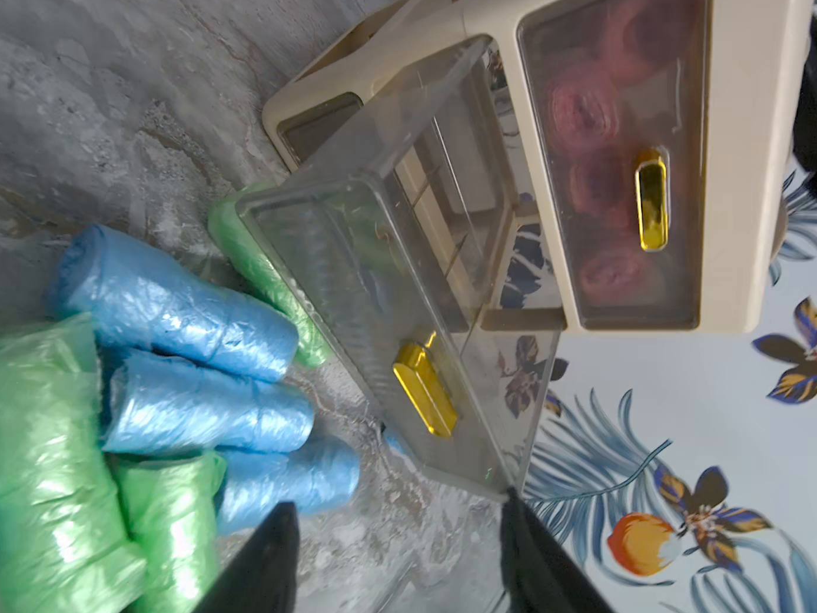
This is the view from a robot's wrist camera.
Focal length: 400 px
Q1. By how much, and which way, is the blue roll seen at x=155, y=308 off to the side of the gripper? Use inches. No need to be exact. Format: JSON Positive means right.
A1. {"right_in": -4}

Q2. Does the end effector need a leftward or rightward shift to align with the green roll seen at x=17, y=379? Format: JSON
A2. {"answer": "left"}

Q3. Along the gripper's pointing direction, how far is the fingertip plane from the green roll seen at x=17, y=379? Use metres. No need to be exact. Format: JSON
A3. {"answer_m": 0.04}

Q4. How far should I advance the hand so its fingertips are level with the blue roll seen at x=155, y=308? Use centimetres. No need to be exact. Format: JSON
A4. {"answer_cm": 8}

